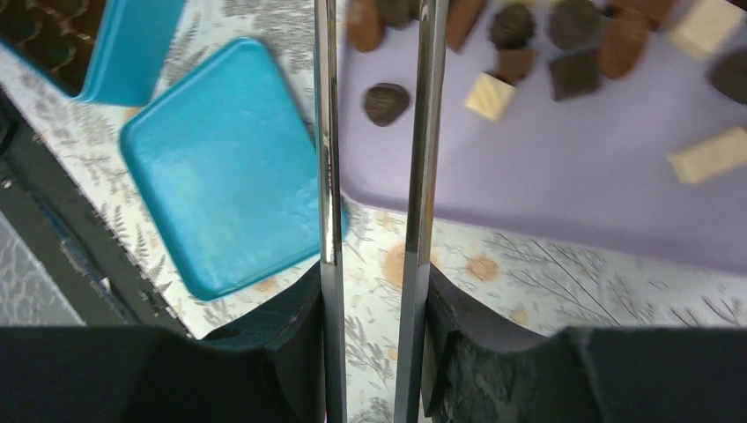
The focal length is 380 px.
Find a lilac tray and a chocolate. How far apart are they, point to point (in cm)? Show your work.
Lilac tray: at (558, 175), depth ≈ 25.4 cm
Chocolate: at (582, 24), depth ≈ 22.0 cm
Gap across the image ≈ 8.5 cm
Depth gap = 25.4 - 22.0 = 3.4 cm
Distance = √(gap across the image² + depth gap²) = √(8.5² + 3.4²) = 9.2 cm
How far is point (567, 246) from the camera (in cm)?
26.2
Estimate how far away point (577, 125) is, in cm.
24.5
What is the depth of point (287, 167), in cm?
31.5
